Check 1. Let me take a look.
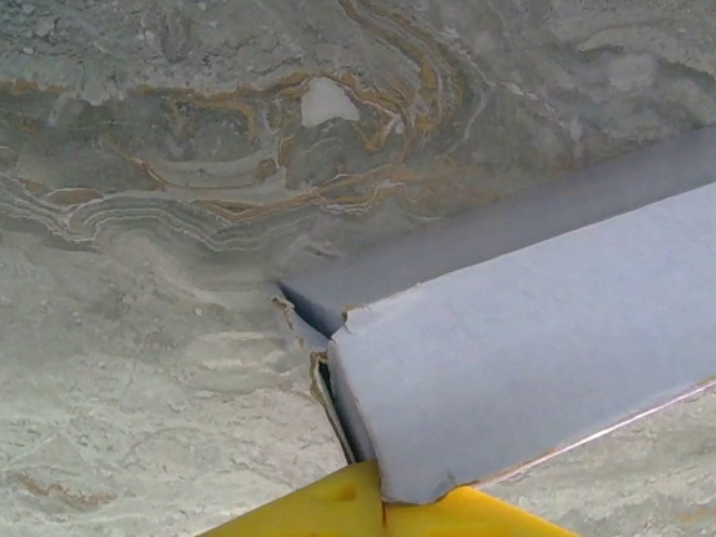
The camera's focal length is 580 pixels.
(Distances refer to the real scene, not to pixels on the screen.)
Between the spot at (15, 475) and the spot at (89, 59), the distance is 5.7 in.
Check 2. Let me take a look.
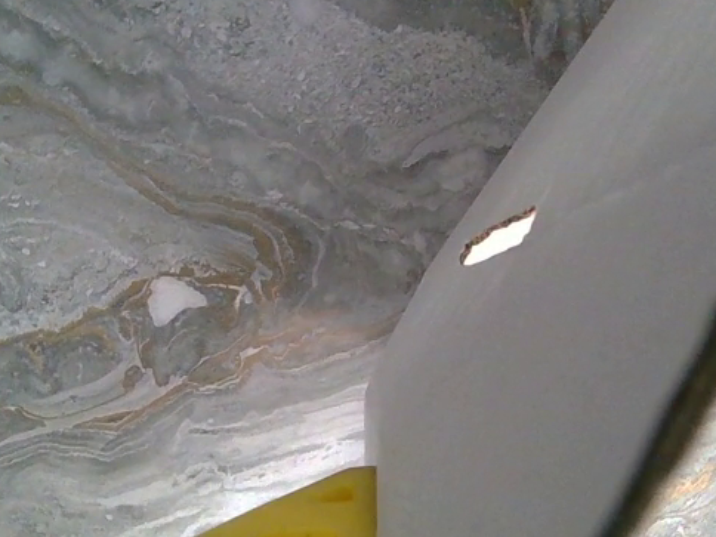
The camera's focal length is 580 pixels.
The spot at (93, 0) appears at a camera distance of 8.4 in.
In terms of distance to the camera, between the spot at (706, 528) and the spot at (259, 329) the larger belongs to the spot at (706, 528).
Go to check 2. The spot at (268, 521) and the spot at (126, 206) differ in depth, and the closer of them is the spot at (268, 521).
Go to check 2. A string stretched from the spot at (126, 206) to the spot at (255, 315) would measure 2.5 in.
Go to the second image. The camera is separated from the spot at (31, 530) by 8.7 in.
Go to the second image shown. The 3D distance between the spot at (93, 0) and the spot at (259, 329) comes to 5.4 in.
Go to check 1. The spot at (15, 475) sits 7.9 in from the camera.
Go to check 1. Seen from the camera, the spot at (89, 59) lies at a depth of 7.8 in.
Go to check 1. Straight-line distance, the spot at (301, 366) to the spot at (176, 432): 2.0 in.
